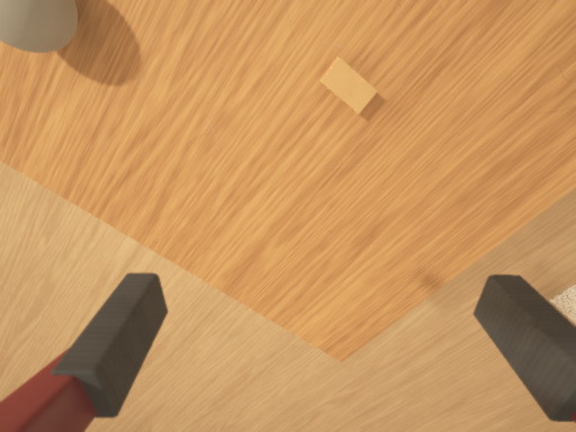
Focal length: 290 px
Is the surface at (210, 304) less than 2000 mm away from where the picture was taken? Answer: Yes.
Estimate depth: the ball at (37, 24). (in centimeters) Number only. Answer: 20.7
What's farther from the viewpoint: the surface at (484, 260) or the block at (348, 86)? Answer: surface at (484, 260)
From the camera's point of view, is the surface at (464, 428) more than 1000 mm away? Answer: Yes.
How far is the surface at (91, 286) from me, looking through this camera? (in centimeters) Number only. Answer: 130.0
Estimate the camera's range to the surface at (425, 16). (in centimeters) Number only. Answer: 24.6
